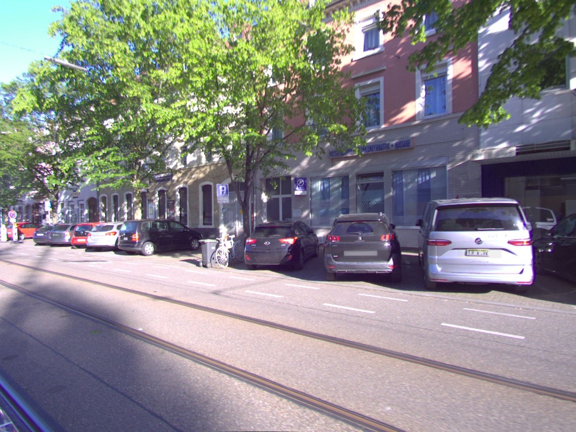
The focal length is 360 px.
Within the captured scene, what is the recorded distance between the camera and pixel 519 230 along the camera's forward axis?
22.6ft

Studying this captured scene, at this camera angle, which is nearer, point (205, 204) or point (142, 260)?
point (142, 260)

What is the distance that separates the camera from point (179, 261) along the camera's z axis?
539 inches

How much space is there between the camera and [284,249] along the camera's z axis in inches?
409

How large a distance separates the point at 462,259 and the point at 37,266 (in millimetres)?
12601

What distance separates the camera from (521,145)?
435 inches

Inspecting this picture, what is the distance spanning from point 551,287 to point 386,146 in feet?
28.4

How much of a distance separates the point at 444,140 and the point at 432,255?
25.2ft

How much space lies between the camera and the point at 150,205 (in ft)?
84.7

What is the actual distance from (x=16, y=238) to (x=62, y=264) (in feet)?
60.0

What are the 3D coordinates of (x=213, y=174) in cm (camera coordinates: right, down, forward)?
(-453, -243, 2149)

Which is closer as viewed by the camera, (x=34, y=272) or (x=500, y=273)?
(x=500, y=273)

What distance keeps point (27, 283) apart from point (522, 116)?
15262 mm

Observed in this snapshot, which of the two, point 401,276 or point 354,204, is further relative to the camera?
point 354,204

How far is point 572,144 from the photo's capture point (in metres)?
10.4

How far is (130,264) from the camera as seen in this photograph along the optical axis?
12.7 metres

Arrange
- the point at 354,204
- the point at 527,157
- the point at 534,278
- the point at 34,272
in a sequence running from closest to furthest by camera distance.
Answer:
the point at 534,278, the point at 34,272, the point at 527,157, the point at 354,204

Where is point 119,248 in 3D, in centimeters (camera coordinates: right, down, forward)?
(-771, 145, 1591)

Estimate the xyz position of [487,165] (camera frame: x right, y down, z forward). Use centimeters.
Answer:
(685, -171, 1292)

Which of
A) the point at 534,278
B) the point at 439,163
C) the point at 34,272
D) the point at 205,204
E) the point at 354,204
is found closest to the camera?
the point at 534,278

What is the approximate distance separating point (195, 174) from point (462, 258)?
722 inches

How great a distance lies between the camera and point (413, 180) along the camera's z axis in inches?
577

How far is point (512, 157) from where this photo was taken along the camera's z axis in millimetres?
12257
